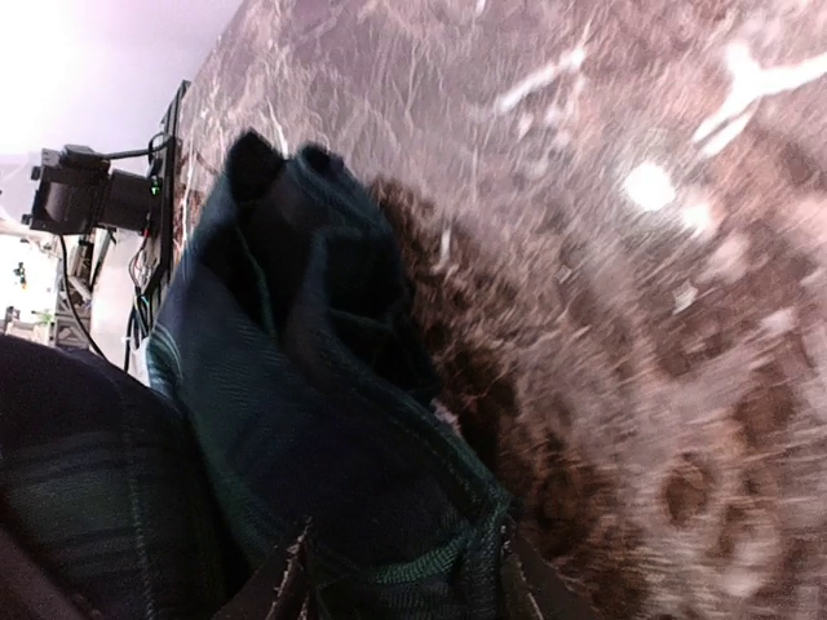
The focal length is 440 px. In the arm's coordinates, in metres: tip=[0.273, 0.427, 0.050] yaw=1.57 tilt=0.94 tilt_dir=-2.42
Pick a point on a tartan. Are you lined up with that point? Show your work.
Tartan: pixel (349, 403)
Going straight down, the gripper lands at: (457, 517)
Offset right in the image ~ -0.025 m
Offset up in the image ~ 0.032 m
Image right, in the arm's axes = (cos(yaw), sin(yaw)) = (cos(1.57), sin(1.57)) = (0.001, 1.000)
Image up, in the arm's axes = (-sin(yaw), cos(yaw)) = (-1.000, 0.001)
Move = offset right * image right + offset up * image up = -0.025 * (0.001, 1.000) + 0.032 * (-1.000, 0.001) = (-0.032, -0.025) m
New position = tip + move = (0.273, 0.427) + (-0.032, -0.025) = (0.241, 0.402) m
Length of the move = sqrt((-0.032)**2 + (-0.025)**2) = 0.041 m
Lined up (within 0.02 m)? 0.041 >= 0.02, so no
